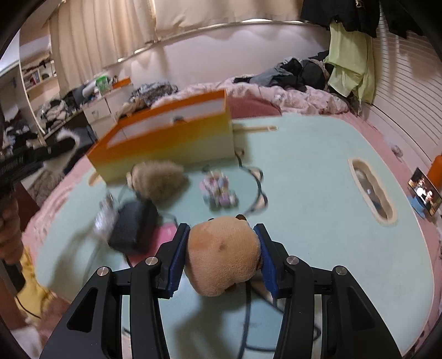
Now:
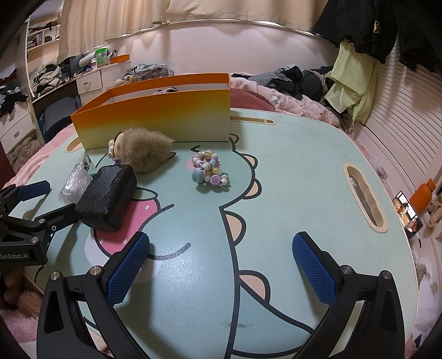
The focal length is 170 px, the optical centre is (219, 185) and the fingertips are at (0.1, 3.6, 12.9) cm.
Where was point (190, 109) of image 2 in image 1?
[194, 136]
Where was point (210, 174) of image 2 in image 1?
[219, 194]
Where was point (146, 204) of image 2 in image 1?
[167, 229]
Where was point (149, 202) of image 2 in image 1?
[169, 226]
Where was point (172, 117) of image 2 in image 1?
[179, 144]
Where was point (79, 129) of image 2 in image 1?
[97, 165]
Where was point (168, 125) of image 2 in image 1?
[177, 152]
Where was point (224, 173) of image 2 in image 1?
[232, 191]
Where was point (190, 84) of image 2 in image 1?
[192, 106]
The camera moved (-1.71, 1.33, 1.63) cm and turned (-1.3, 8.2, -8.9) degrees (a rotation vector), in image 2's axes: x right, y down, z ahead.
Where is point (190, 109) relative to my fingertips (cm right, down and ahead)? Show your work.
Match in image 1: (194, 136)
Lens distortion: too large to triangulate
Depth ≈ 17.4 cm
Right of the camera ≈ -3.3 cm
Down from the camera ≈ -8.4 cm
Offset = (right, down, depth) - fingertips = (-3.3, -8.4, 17.4) - (0.1, 3.6, 12.9) = (-3.4, -12.0, 4.5) cm
Is that point where the fingertips would close? no
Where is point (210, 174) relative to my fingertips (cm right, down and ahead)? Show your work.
Match in image 1: (219, 194)
Lens distortion: small
With the camera's turn undone = (219, 194) rotated by (1.3, -8.2, 8.9) degrees = (193, 188)
Shift in x = 193 - 210 = -17 px
Pixels from centre = 193 - 219 = -26 px
Depth = (focal length × move right - pixels from centre × move ahead) / shift = (170 × (-1.71) - (-26) × 1.63) / (-17) = (-290.7 - (-42.38)) / (-17) = -248.32 / (-17) = 14.6 cm
Right of the camera = (x - centre x) × depth / focal length = (210 - 219) × 14.6 / 170 = -0.8 cm
Down from the camera = (y - centre y) × depth / focal length = (174 - 185) × 14.6 / 170 = -0.9 cm
Offset = (right, down, depth) - fingertips = (-0.8, -0.9, 14.6) - (0.1, 3.6, 12.9) = (-0.9, -4.5, 1.7) cm
Is that point where the fingertips would close? no
